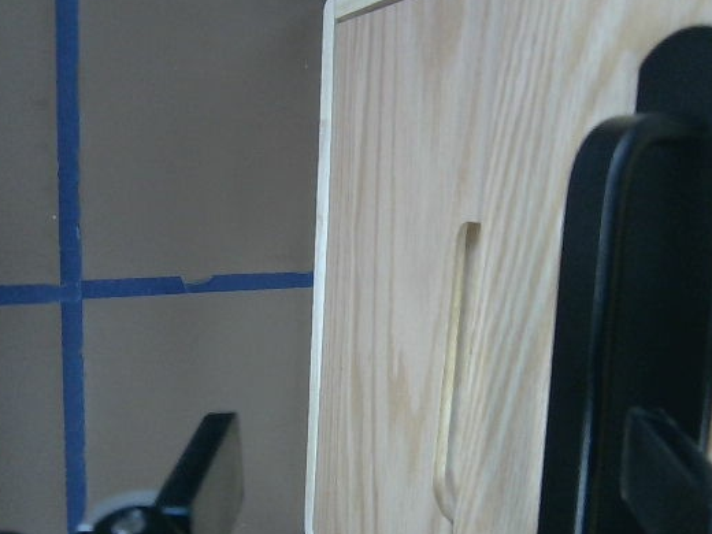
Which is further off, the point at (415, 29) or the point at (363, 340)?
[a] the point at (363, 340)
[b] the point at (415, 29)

a

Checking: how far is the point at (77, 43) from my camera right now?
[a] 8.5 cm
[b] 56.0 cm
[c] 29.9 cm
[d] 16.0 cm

c

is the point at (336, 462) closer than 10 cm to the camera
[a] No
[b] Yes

a

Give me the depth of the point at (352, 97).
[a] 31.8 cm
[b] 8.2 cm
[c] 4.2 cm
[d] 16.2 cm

a

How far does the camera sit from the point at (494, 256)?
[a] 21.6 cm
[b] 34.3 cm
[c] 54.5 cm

a

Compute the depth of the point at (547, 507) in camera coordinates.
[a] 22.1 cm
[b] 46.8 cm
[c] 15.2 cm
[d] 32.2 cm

c

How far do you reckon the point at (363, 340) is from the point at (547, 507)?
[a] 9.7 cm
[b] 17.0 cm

b

